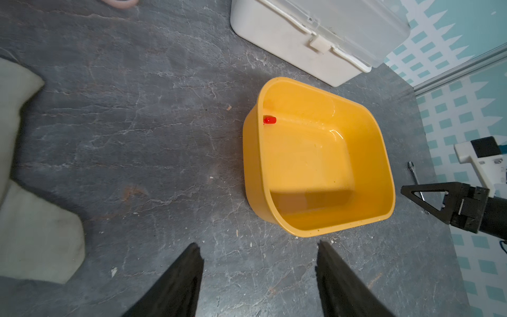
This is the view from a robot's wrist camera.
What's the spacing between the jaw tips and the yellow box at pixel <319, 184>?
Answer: 213 mm.
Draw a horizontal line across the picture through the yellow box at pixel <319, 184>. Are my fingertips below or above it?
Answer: Below.
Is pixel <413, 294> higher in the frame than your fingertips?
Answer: No.
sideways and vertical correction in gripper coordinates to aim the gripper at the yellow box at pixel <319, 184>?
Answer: Right: 102 mm, down: 80 mm.
